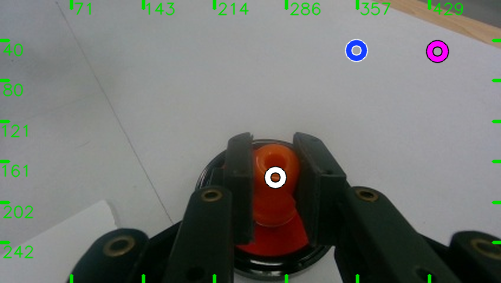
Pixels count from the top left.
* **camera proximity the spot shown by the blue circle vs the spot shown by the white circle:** The spot shown by the white circle.
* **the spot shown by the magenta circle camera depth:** 9 in.
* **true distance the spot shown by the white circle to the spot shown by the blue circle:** 7 in.
